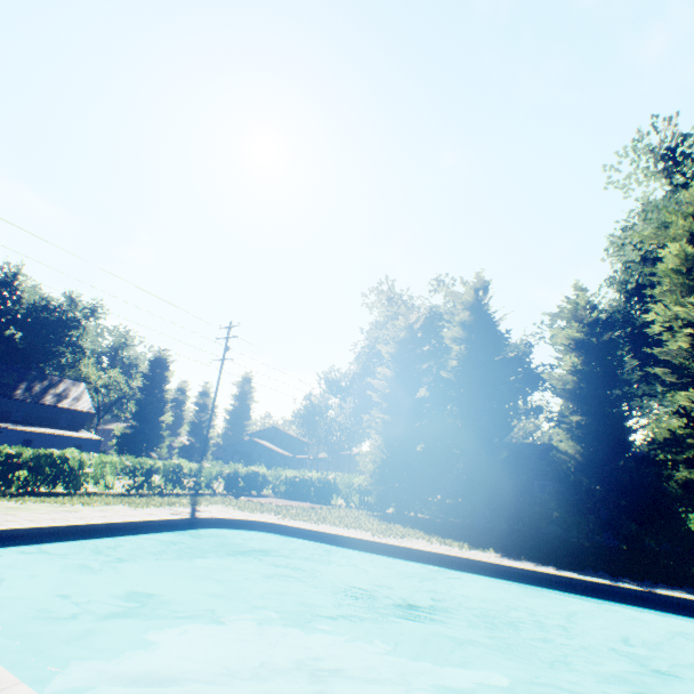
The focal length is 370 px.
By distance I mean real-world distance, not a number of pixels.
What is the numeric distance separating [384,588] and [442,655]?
2169 millimetres

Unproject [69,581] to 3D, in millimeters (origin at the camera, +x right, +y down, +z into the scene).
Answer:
(-7284, 6184, 9630)

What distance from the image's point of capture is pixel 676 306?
51.1ft

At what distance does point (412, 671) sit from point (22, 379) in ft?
187

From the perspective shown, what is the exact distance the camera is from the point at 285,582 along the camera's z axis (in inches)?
494

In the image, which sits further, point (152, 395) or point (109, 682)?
point (152, 395)

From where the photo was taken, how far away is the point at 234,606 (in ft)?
42.0

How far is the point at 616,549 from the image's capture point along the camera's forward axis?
14.4 metres

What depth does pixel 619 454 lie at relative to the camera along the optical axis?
15.6 m

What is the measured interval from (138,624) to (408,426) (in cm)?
1407

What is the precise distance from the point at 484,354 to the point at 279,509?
13033mm

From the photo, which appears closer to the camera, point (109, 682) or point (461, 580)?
point (109, 682)

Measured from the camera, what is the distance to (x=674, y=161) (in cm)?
2248

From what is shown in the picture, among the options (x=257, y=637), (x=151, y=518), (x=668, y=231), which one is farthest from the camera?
(x=668, y=231)

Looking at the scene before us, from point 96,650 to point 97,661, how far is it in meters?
0.76

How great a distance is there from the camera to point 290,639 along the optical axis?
10653mm

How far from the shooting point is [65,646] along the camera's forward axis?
943cm

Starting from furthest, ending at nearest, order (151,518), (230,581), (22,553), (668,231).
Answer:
(668,231) → (230,581) → (151,518) → (22,553)

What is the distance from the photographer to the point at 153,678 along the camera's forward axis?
27.3ft

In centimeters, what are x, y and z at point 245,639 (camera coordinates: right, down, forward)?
(-292, 854, 1055)

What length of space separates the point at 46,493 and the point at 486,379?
68.2ft

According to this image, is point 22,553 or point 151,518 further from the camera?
point 151,518

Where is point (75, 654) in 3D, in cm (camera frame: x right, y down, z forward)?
(-691, 788, 934)
